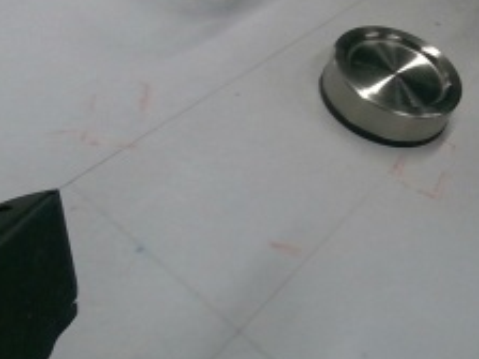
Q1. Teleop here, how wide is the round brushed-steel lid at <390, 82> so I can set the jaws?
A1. Maybe 6.6 centimetres.

